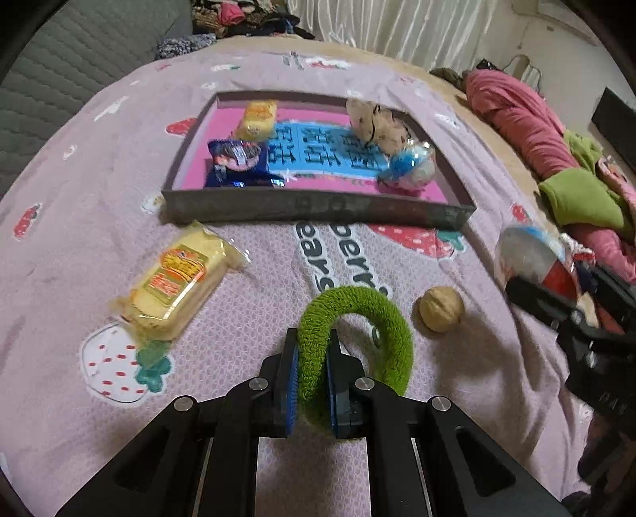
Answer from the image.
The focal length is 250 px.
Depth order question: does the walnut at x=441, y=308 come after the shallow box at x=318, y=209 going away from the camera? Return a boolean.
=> False
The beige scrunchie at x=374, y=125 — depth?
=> About 9.2 inches.
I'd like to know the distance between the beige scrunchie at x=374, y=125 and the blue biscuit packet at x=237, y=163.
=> About 6.2 inches.
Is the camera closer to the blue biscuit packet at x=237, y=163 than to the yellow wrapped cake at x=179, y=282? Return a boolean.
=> False
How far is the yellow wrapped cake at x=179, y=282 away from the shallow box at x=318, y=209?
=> About 4.8 inches.
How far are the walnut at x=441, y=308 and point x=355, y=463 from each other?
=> About 4.4 inches.
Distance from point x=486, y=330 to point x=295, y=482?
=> About 7.1 inches.
